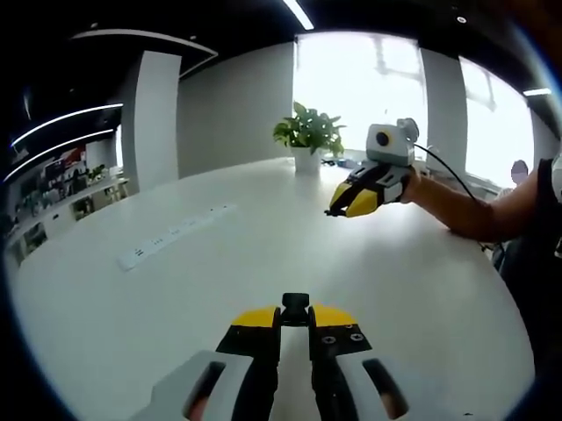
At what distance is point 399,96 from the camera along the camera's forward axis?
1.59m

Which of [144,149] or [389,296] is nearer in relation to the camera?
[389,296]

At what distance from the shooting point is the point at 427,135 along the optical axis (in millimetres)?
1571

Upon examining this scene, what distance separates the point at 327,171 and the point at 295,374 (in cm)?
95.4

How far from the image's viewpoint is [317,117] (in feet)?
2.61

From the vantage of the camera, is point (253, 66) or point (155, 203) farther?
point (253, 66)

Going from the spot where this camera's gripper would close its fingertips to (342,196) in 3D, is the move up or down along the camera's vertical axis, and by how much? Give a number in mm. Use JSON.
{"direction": "up", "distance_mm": 83}

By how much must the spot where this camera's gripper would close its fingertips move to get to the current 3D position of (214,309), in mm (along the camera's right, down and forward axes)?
(-71, 37, 34)

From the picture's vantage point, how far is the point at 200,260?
0.23m

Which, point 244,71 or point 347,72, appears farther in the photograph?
point 244,71

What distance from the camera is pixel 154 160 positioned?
5.951 ft

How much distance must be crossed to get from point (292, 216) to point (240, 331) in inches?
12.22

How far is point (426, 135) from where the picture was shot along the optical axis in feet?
5.26

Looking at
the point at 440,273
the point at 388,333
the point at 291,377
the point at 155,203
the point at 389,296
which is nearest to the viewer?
the point at 291,377

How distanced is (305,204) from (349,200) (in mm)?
199

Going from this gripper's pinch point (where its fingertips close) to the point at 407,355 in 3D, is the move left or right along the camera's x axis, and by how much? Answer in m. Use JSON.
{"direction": "right", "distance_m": 0.102}

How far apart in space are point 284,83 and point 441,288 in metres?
2.57

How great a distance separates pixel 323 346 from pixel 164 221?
1.339ft

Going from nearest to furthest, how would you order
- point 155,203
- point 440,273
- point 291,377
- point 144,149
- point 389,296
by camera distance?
1. point 291,377
2. point 389,296
3. point 440,273
4. point 155,203
5. point 144,149

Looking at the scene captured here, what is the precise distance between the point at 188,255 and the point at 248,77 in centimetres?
272.8

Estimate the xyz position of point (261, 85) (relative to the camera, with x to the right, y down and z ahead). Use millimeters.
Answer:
(-380, -1822, 2006)

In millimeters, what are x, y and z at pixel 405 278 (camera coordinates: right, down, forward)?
(146, 73, 194)

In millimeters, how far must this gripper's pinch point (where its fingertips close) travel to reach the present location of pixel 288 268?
99

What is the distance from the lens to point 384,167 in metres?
0.26

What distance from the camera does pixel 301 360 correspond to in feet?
0.37

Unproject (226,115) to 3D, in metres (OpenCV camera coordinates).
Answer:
(-0.928, -1.543, 2.300)

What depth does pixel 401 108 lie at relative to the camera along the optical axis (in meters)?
1.63
